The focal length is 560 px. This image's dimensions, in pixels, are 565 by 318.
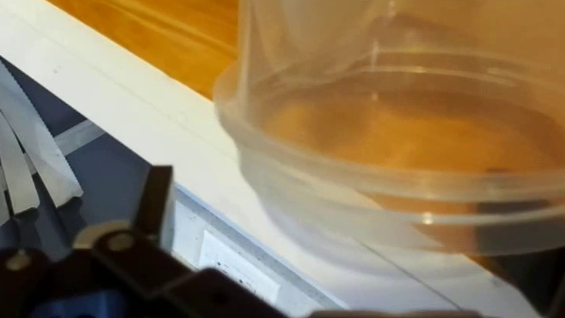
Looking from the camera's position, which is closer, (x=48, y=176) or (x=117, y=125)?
(x=117, y=125)

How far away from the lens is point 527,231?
0.471 ft

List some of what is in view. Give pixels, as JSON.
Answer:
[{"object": "rim-down container", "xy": [460, 18]}]

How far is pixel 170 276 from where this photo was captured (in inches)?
3.96

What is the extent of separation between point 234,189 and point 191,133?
27 mm

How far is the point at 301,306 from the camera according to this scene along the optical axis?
2.363 ft

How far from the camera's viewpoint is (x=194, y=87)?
0.666 feet

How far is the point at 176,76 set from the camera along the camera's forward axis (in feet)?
0.68

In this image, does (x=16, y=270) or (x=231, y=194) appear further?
(x=231, y=194)

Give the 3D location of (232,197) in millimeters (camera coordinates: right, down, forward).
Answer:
(-20, 15, 217)

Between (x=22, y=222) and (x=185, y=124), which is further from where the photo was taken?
(x=22, y=222)

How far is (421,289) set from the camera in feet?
0.60

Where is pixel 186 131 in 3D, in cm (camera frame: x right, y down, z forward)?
(-3.7, -1.1, 21.5)

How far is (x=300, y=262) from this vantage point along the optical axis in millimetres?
211

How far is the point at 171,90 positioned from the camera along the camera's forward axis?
208mm

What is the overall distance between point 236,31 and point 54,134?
397 mm

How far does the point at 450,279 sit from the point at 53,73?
189mm

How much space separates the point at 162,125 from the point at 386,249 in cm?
9.8
